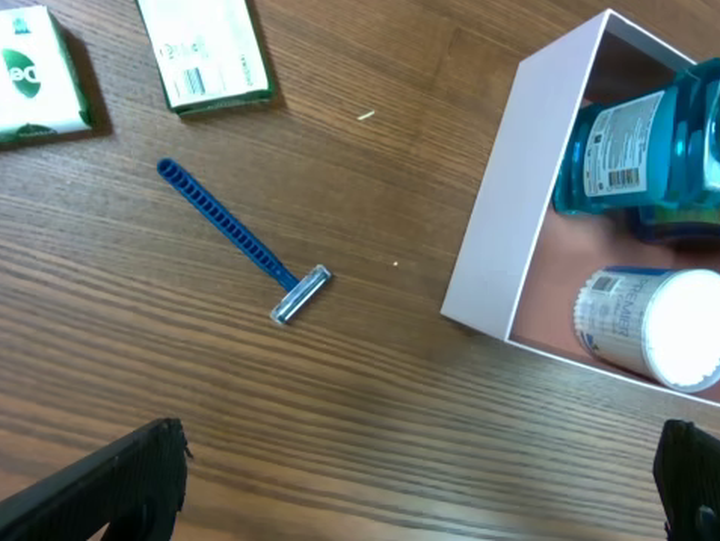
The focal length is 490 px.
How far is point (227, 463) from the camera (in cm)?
30.4
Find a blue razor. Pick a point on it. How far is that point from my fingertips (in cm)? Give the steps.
Where the fingertips would meet: pixel (418, 444), depth ≈ 9.5 cm
Blue razor: pixel (299, 289), depth ≈ 30.0 cm
Ahead = object depth − fingertip depth = 30.0 − 9.5 = 20.5 cm
Right of the fingertips ≈ -7.5 cm
Down from the fingertips ≈ -2.2 cm
Total distance = √(ahead² + right² + down²) = √(20.5² + (-7.5)² + (-2.2)²) = 21.9 cm
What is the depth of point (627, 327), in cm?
32.0
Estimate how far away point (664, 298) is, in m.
0.306
